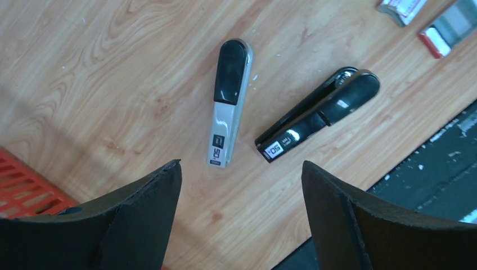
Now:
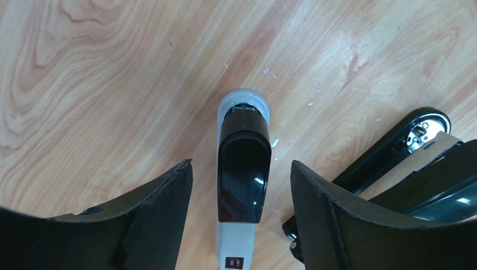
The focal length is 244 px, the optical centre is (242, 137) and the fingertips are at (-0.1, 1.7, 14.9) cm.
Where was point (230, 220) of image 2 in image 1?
[220, 99]
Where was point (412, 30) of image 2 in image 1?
[338, 18]
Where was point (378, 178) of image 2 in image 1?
[316, 105]
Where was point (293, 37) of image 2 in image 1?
[271, 14]
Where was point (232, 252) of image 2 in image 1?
[218, 131]
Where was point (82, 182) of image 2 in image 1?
[132, 88]
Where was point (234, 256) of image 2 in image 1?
[219, 135]
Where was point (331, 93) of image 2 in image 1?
[291, 49]
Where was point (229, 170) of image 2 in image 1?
[223, 62]
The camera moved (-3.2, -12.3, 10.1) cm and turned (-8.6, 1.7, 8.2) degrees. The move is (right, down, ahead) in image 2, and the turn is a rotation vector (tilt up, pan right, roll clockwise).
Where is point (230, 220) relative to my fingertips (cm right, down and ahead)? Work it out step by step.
Same point in image 1: (220, 99)
Lens distortion: small
Corrected for the turn = (220, 99) rotated by (8.6, -1.7, -8.2) degrees = (204, 64)
Parallax in y = 64 - 220 = -156 px
Pixels from centre = 64 - 137 = -73 px
Depth = (focal length * move down - pixels from centre * move ahead) / parallax = (244 * (-12.3) - (-73) * 10.1) / (-156) = (-3001.2 - (-737.3)) / (-156) = -2263.9 / (-156) = 14.5 cm
Right of the camera = (x - centre x) * depth / focal length = (230 - 242) * 14.5 / 244 = -0.7 cm
Down from the camera = (y - centre y) * depth / focal length = (220 - 137) * 14.5 / 244 = 4.9 cm
Offset = (right, down, depth) - fingertips = (-0.7, 4.9, 14.5) - (-0.1, 1.7, 14.9) = (-0.6, 3.2, -0.4) cm
Is that point where the fingertips would close? maybe
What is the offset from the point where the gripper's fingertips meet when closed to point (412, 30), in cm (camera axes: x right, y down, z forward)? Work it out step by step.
Same point in image 1: (338, 18)
Lens distortion: small
Corrected for the turn = (338, 18) rotated by (8.6, -1.7, -8.2) degrees = (316, -43)
Parallax in x = 316 - 412 = -96 px
Pixels from centre = 316 - 242 = 74 px
Depth = (focal length * move right - pixels from centre * move ahead) / parallax = (244 * (-3.2) - 74 * 10.1) / (-96) = (-780.8 - 747.4) / (-96) = -1528.2 / (-96) = 15.9 cm
Right of the camera ~ 11.2 cm
Down from the camera ~ -7.1 cm
Offset = (right, down, depth) - fingertips = (11.2, -7.1, 15.9) - (-0.1, 1.7, 14.9) = (11.3, -8.8, 1.0) cm
Is that point where the fingertips would close? no
